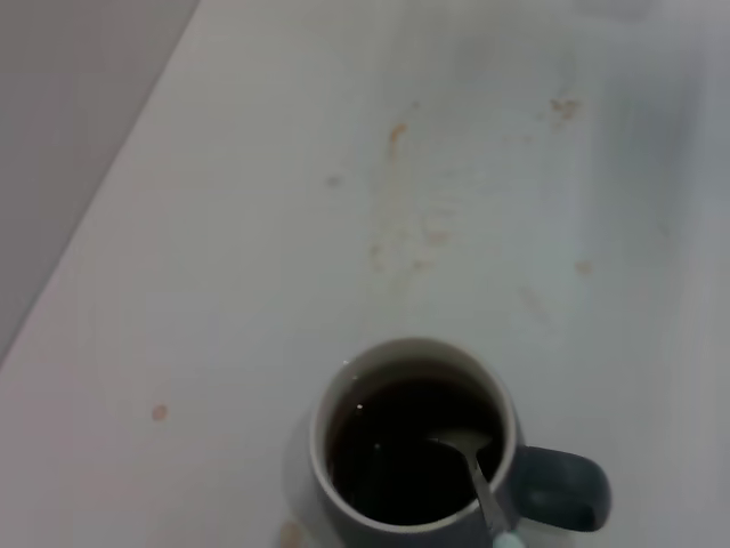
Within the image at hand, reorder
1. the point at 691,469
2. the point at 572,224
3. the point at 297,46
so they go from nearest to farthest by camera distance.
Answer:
the point at 691,469 < the point at 572,224 < the point at 297,46

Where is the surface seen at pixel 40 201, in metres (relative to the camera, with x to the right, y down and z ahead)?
(-0.196, -0.047, 0.435)

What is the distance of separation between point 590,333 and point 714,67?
21.1 cm

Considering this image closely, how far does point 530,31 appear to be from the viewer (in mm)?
495

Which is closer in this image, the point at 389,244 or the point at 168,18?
the point at 389,244

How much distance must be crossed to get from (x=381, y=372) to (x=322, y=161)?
0.191m

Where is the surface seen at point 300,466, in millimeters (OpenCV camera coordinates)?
(-29, 98, 359)

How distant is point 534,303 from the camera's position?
0.385 meters

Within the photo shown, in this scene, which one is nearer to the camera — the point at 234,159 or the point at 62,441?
the point at 62,441

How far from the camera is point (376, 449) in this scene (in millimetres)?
329

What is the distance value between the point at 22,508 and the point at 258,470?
0.424 ft

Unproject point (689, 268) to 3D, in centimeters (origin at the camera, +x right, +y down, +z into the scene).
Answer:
(18.0, -0.4, 38.1)

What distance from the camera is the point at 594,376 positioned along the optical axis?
14.08 inches

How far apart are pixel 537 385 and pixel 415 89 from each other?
231 mm

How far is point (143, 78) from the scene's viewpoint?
0.519 metres

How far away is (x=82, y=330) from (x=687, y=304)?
346mm

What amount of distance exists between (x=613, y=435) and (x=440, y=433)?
0.283ft

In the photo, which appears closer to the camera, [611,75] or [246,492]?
[246,492]

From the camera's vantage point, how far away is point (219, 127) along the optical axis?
19.64 inches

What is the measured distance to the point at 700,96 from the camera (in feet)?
1.444

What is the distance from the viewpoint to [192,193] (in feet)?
1.543

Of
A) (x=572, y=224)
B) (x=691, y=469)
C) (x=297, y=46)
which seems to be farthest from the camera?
(x=297, y=46)

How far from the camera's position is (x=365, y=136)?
0.470 m
